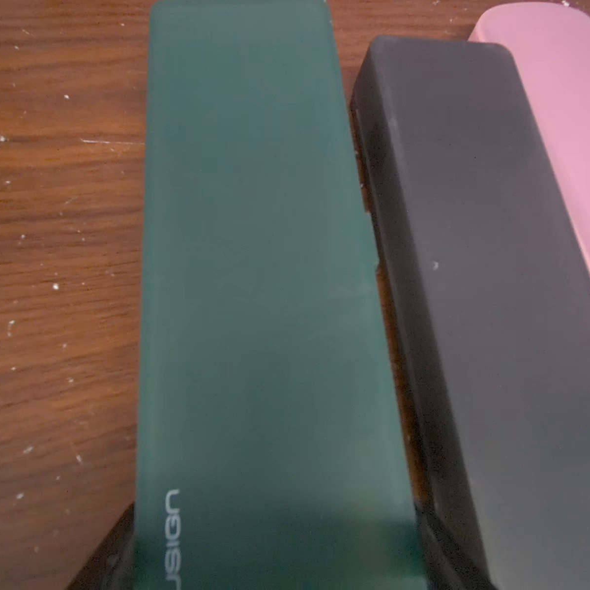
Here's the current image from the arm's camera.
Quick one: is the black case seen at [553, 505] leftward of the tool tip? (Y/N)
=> N
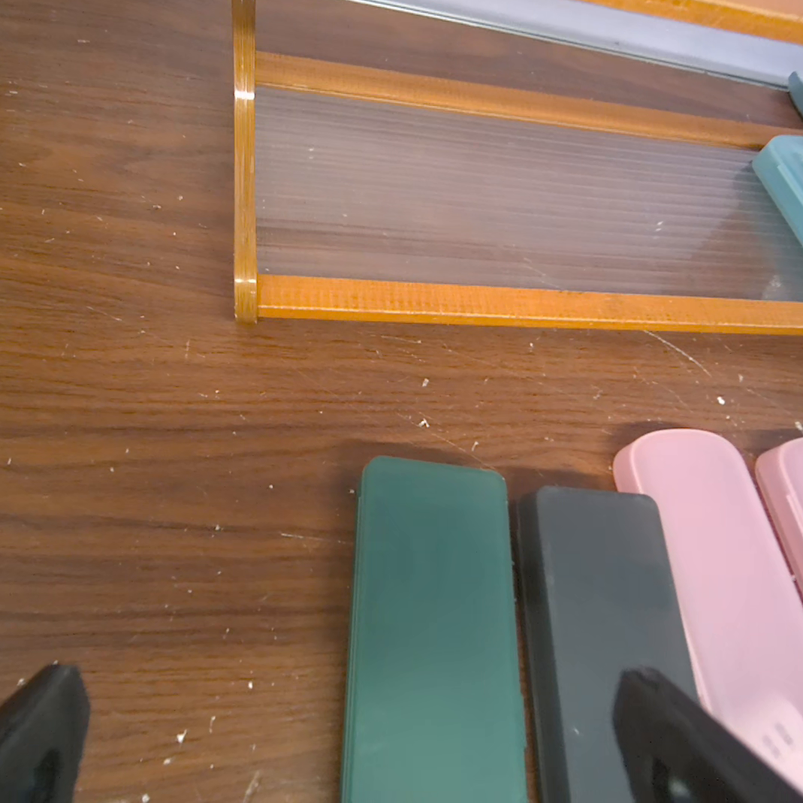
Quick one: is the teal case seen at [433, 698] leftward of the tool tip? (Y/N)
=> N
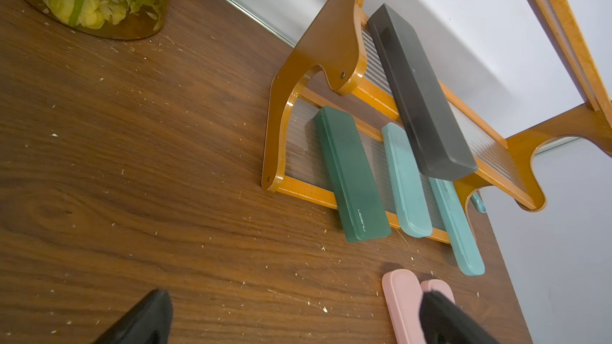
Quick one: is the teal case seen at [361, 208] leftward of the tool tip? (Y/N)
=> N
